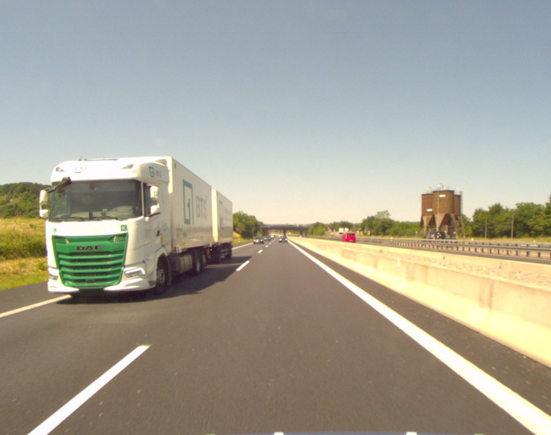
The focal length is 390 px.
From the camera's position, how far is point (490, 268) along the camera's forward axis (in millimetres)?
10284

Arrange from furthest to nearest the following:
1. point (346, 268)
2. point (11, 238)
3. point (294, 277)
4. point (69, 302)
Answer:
1. point (11, 238)
2. point (346, 268)
3. point (294, 277)
4. point (69, 302)

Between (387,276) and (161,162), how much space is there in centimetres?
757

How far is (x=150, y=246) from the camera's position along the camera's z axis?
9955 millimetres

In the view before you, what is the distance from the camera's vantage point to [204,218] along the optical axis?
1713 cm

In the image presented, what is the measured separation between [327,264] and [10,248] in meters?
16.3

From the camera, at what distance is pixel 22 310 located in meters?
9.59

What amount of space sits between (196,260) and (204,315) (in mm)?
7387

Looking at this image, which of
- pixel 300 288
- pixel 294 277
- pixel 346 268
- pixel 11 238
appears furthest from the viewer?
pixel 11 238

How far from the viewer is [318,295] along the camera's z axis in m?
10.4

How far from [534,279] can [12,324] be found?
11.0m

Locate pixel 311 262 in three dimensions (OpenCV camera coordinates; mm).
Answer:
(2063, 2550, 21965)

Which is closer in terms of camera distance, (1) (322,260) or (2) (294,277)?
(2) (294,277)

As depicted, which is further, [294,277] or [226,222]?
[226,222]

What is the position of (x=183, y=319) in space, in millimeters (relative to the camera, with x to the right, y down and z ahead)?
(-1839, 2055, 7815)

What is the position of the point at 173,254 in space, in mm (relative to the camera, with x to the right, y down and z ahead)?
(-3183, 1158, 12226)

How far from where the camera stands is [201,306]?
9.25 meters

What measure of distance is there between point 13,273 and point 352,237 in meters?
54.5

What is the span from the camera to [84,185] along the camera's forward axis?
31.5ft

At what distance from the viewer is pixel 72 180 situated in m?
9.66

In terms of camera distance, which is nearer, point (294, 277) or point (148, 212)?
point (148, 212)

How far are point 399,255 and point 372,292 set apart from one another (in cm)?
819

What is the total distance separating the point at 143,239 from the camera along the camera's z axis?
958cm
